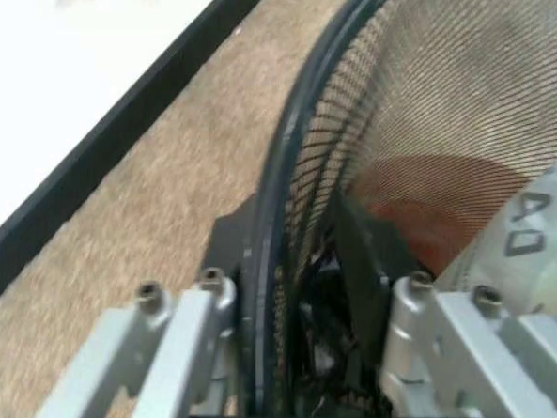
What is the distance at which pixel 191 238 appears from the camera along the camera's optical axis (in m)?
0.336

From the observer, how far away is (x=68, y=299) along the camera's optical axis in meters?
0.310

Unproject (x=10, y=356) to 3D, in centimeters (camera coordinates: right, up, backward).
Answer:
(-26.5, -10.9, -29.2)

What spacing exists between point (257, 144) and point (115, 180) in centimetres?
16.8

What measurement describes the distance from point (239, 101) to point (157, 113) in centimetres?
10.0

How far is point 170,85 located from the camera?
36.5 cm

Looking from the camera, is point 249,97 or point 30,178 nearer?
point 30,178

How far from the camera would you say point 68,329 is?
0.303 meters

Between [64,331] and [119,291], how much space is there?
5.9 cm

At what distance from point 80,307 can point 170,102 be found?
20.1 centimetres

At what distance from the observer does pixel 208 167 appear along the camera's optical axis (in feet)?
1.182

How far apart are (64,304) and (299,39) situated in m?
0.372

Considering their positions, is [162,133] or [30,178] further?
[162,133]

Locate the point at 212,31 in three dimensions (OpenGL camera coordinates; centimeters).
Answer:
(-8.3, 16.7, -38.3)

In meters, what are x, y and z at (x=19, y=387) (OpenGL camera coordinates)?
(-0.252, -0.130, -0.286)

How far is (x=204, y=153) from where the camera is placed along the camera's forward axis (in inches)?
14.35

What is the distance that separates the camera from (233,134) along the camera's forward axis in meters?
0.375

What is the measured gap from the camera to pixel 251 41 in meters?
0.412

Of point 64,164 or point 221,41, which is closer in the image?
point 64,164

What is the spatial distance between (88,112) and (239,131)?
0.529 ft

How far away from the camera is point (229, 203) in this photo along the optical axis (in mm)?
350
